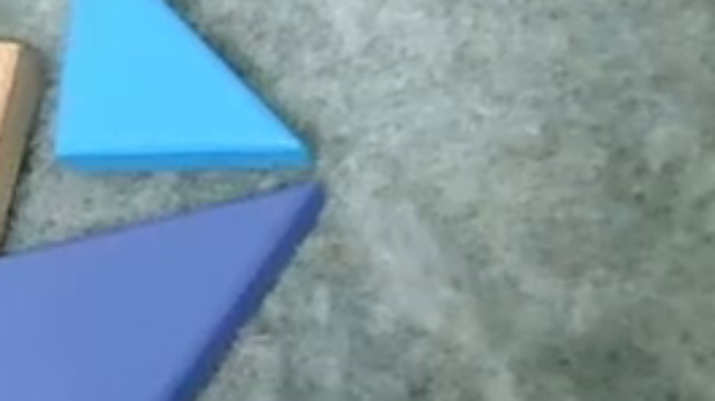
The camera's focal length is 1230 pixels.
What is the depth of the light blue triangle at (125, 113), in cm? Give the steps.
True size ≈ 2.1 cm
Endpoints: (71, 166), (203, 38)
Size in pixels = √((203 - 71)² + (166 - 38)²) = 184 px
Distance = focal length × true size / size in pixels = 1230 × 2.1 / 184 = 14.0 cm
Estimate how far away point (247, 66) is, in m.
0.15
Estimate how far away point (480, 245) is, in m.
0.14
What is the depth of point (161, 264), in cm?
13.6
